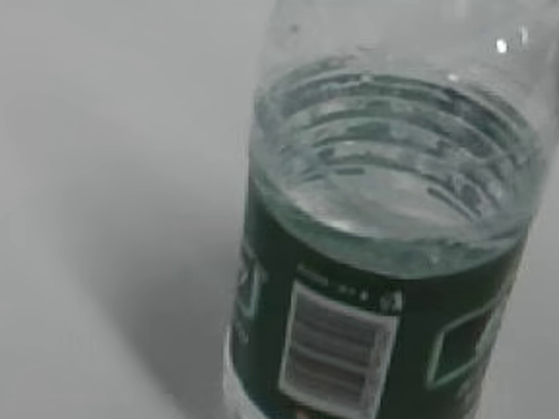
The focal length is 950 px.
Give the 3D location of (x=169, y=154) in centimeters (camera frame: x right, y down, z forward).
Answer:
(-3.7, -1.9, 32.1)

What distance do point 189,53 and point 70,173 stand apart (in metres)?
0.09

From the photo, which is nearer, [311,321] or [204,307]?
[311,321]

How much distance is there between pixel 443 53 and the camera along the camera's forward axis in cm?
16.2

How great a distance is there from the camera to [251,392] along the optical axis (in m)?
0.21

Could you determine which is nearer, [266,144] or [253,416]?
[266,144]

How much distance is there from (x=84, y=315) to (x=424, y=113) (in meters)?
0.13

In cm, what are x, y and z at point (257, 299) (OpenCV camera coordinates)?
(-0.4, 1.8, 19.5)

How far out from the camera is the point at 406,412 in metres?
0.20

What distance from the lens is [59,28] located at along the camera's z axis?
0.38 meters

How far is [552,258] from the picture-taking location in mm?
296

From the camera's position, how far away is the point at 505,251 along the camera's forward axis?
7.09 inches

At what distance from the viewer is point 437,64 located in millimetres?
162

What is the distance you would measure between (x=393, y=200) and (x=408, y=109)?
1.6cm

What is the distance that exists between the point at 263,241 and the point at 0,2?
25.1 centimetres

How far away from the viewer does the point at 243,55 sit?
1.235 feet

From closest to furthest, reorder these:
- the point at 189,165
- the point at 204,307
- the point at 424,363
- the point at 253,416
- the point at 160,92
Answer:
the point at 424,363
the point at 253,416
the point at 204,307
the point at 189,165
the point at 160,92

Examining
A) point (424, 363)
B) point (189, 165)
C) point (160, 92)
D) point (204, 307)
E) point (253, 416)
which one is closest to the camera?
point (424, 363)

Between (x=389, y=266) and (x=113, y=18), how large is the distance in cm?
25.0

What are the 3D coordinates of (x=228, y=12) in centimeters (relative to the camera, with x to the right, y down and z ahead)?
(-2.2, -8.4, 40.2)

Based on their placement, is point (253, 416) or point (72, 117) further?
point (72, 117)

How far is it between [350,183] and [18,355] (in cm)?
12.0

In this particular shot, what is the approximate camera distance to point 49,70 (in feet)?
1.17
